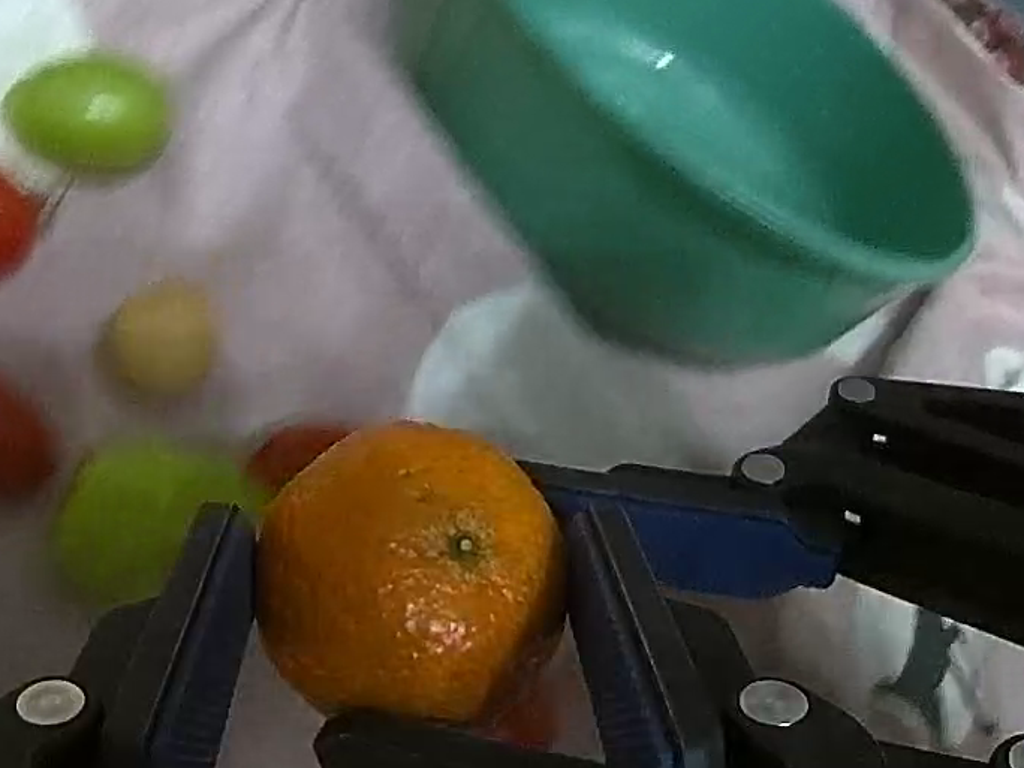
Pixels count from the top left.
If x were measured leftward from the right edge, which of the tan fruit located at column 159, row 339 and the image centre would have the higher x, the object or the centre? The object
Suppose the tan fruit located at column 159, row 339 and a cup placed at the exact middle of the image trade positions. Which way does the tan fruit located at column 159, row 339 travel, left or right? Right
